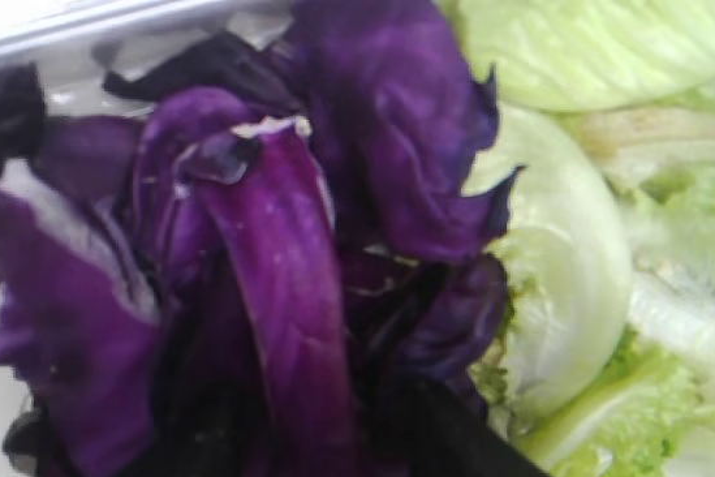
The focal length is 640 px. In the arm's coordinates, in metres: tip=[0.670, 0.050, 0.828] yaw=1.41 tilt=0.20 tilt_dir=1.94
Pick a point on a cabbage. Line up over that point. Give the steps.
Cabbage: pixel (296, 327)
Spot straight below the gripper: (326, 430)
Gap right in the image ≈ -0.007 m
Gap up in the image ≈ 0.023 m
Image right, in the arm's axes = (cos(yaw), sin(yaw)) = (cos(1.41), sin(1.41)) = (0.160, 0.987)
Image up, in the arm's axes = (-sin(yaw), cos(yaw)) = (-0.987, 0.160)
Move = gap right × image right + gap up × image up = -0.007 × (0.160, 0.987) + 0.023 × (-0.987, 0.160) = (-0.024, -0.003) m
New position = tip + move = (0.670, 0.050) + (-0.024, -0.003) = (0.646, 0.047) m
Distance to move = √((-0.024)² + (-0.003)²) = 0.024 m
Lined up already (within 0.02 m)? 0.024 ≥ 0.02, so no
